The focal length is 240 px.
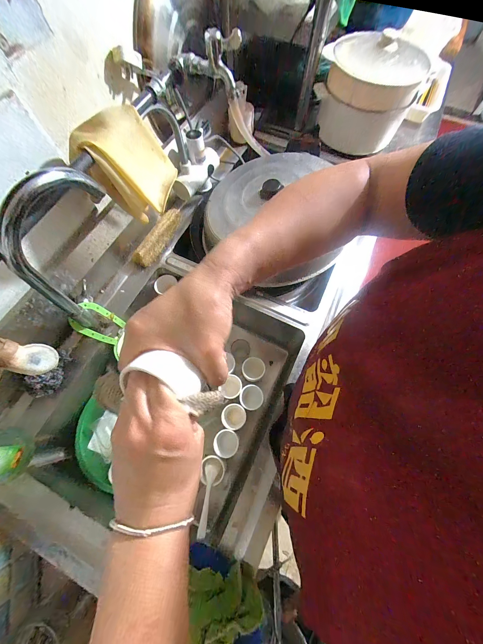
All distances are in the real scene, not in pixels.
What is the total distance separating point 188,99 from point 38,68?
351 millimetres

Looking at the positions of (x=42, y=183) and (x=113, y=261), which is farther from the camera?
(x=113, y=261)

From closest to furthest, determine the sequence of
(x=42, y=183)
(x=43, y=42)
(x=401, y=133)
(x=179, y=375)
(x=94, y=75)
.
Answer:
(x=179, y=375)
(x=42, y=183)
(x=43, y=42)
(x=94, y=75)
(x=401, y=133)

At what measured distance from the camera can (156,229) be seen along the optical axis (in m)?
0.611

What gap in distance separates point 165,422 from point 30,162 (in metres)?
0.500

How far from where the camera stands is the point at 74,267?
0.515 m

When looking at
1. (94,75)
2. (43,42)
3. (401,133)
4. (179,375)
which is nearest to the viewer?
(179,375)

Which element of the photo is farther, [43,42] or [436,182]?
[43,42]

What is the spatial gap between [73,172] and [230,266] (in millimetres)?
304

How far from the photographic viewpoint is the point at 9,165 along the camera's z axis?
0.367 meters

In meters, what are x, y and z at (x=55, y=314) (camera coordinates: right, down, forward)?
(-0.389, -0.016, 0.496)

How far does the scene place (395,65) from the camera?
0.609 meters

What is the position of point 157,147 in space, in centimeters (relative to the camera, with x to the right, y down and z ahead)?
(-15.7, -32.6, 44.4)

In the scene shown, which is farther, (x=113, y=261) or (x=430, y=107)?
(x=430, y=107)

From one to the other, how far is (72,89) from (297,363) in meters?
0.656

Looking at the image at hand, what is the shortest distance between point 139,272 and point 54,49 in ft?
1.269

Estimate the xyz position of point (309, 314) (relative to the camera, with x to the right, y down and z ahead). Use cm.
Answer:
(16.1, -1.9, 56.1)

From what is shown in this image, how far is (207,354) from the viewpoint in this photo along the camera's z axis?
0.188 m

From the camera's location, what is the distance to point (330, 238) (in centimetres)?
24.7

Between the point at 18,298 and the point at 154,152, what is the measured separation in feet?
1.238

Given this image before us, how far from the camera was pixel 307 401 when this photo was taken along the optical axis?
246mm

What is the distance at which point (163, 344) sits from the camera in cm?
19.2

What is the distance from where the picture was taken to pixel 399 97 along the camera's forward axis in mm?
600
